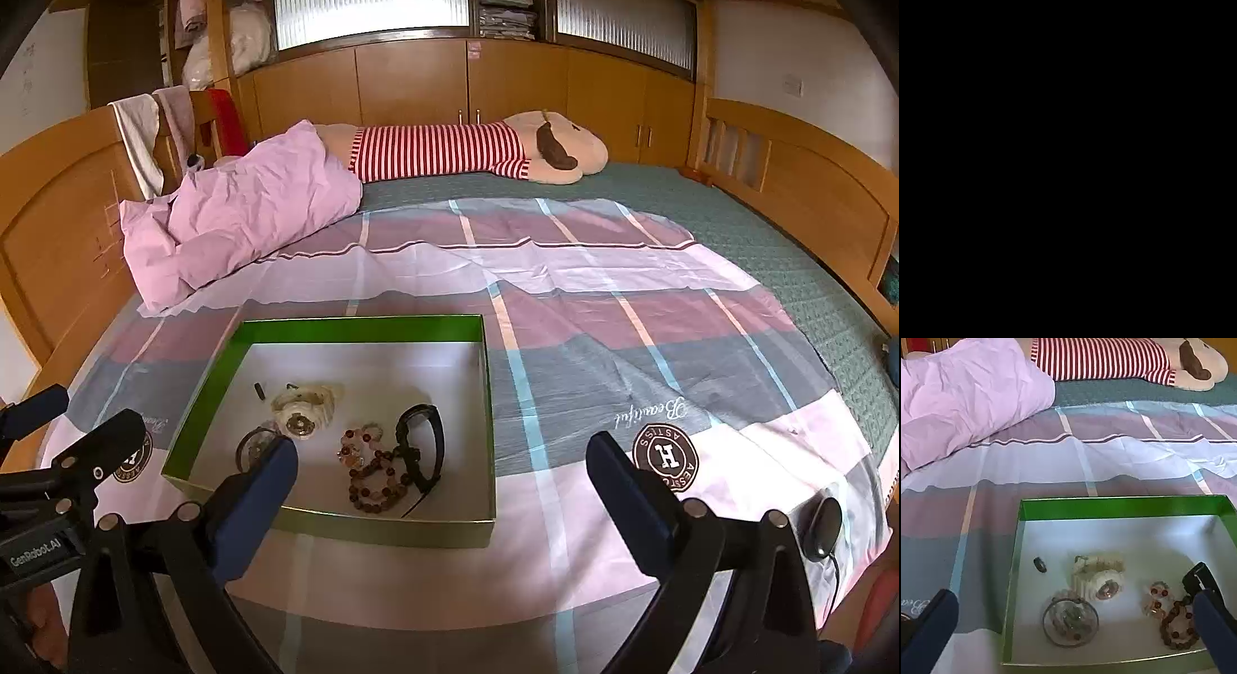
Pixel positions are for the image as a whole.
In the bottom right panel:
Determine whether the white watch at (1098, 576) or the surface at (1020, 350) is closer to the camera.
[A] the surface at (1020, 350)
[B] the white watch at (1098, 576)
[B]
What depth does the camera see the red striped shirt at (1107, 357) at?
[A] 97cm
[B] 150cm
[A]
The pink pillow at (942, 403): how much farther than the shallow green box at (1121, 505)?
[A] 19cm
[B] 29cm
[A]
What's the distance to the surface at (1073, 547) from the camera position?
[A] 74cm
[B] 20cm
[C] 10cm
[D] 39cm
[D]
